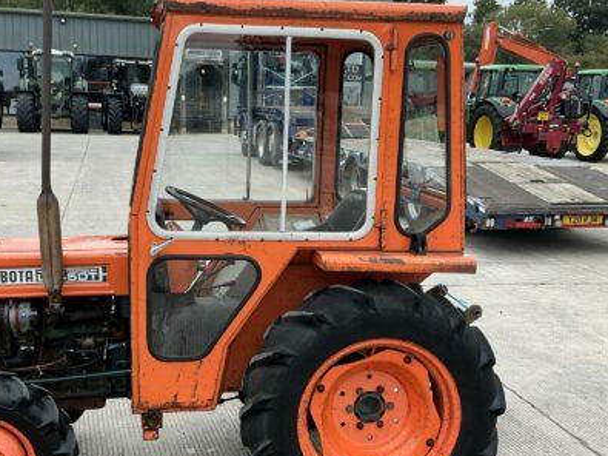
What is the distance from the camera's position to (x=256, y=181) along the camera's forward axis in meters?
3.23

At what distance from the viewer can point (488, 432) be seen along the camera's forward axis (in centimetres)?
303

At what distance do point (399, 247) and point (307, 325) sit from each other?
1.50 ft

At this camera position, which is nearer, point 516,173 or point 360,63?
point 360,63

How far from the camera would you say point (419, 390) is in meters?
3.07

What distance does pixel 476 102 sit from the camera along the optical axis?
724 inches

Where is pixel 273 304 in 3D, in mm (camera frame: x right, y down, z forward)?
(-122, 301, 3175)

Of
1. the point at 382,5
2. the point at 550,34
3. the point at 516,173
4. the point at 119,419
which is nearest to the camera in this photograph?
the point at 382,5

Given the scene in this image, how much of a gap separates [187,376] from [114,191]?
8660 mm

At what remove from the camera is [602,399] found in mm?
4610

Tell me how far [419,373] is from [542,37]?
63.7 metres

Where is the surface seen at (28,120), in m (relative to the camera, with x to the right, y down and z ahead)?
(-7.52, -2.92, 21.80)

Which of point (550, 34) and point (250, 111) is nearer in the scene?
point (250, 111)

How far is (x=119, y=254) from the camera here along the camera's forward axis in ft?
10.0

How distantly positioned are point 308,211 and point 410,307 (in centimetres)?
58

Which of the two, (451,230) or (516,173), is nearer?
(451,230)

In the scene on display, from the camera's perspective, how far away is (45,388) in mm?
3118

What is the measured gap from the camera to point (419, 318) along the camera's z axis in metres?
2.91

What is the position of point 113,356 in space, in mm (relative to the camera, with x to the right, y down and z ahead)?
(-760, 512, 3165)

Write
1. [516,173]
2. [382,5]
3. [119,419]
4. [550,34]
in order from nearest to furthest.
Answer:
[382,5] < [119,419] < [516,173] < [550,34]

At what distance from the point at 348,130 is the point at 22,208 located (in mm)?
7470

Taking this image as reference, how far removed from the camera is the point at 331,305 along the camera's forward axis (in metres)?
2.88

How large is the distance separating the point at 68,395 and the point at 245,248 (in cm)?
96
